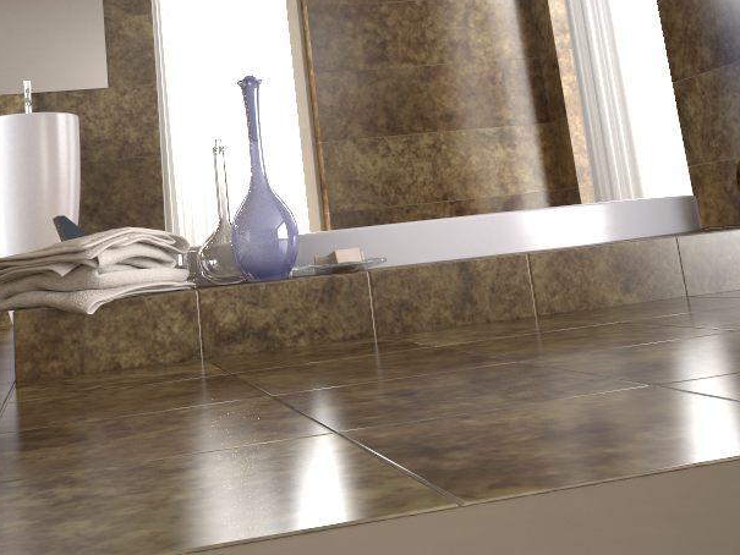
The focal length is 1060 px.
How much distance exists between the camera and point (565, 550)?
628 millimetres

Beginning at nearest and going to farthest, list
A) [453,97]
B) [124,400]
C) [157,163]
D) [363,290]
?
1. [124,400]
2. [363,290]
3. [157,163]
4. [453,97]

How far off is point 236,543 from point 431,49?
5.05 m

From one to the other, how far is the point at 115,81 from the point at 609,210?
130 inches

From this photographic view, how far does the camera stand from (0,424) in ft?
4.53

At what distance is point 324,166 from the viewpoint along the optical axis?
5390 mm

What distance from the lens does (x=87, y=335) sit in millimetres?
1975

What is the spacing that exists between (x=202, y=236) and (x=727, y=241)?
10.6 ft

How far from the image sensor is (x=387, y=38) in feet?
18.0

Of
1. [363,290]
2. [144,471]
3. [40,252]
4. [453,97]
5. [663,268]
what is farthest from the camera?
[453,97]

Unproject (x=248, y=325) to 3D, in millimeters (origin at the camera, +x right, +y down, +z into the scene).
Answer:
(-227, 86, 2056)

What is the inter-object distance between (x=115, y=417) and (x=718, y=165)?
3538mm

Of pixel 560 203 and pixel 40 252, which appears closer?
pixel 40 252

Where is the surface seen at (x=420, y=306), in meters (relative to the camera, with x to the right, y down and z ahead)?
(0.10, 0.05, 2.15)

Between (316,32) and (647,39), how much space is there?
5.64ft

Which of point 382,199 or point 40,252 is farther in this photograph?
point 382,199

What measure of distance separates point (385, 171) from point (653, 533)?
192 inches

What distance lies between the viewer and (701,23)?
14.1 ft

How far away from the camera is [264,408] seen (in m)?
1.28

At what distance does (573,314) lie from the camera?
215 centimetres

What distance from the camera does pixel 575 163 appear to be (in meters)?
5.54

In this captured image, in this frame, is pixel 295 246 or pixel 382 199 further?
pixel 382 199

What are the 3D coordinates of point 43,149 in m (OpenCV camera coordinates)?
(-1.43, -0.54, 4.60)
